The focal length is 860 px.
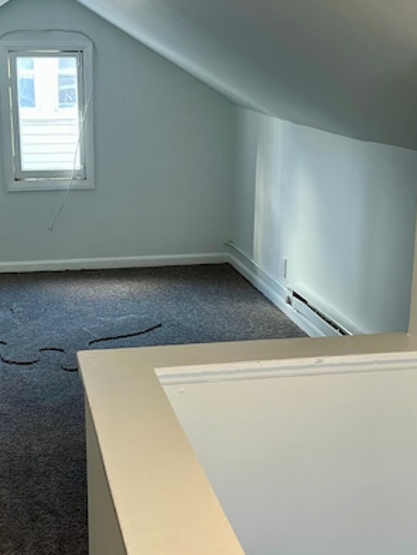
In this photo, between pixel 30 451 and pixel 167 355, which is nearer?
pixel 167 355

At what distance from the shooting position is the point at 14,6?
5.39 meters

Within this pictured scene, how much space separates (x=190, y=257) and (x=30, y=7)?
1.98 metres

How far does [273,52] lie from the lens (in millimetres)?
2976

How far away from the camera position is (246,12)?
8.67ft

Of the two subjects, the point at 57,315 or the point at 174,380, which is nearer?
the point at 174,380

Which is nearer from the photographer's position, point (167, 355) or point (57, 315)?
point (167, 355)

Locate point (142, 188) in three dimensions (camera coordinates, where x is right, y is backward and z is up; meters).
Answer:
(-0.46, -5.86, 0.61)

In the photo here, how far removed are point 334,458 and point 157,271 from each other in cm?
381

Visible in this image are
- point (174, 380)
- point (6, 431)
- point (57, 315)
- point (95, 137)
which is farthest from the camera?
point (95, 137)

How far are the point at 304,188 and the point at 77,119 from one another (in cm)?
183

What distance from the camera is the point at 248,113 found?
5539 millimetres

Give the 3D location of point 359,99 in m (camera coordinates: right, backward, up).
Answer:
(0.49, -2.85, 0.58)

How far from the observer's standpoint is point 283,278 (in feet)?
16.5

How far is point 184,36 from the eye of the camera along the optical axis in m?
3.81

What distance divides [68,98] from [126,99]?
0.39 m

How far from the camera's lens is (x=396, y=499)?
2204 mm

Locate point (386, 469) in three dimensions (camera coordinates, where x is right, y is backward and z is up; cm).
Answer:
(44, -217, -48)

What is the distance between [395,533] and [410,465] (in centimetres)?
18

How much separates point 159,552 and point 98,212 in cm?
471

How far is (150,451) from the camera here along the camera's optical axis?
5.22ft

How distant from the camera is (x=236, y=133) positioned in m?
5.82

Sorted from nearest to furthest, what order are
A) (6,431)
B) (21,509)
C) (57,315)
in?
(21,509) → (6,431) → (57,315)
